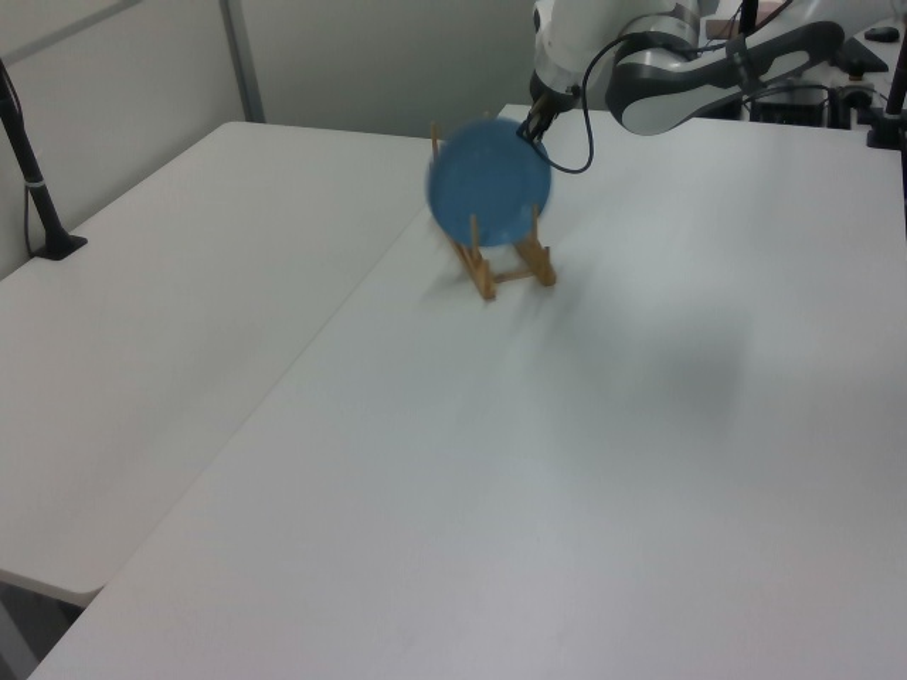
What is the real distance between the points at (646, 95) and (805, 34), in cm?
17.2
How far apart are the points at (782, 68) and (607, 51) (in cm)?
22.4
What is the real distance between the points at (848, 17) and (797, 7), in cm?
5.1
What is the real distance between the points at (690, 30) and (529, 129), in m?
0.266
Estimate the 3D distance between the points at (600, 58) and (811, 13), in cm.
26.2
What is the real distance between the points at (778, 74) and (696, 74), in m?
0.086
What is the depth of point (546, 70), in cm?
109.6
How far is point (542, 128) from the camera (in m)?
1.239
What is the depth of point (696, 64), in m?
0.951
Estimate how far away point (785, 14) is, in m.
0.896
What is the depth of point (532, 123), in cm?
119.4
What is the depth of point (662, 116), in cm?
99.1
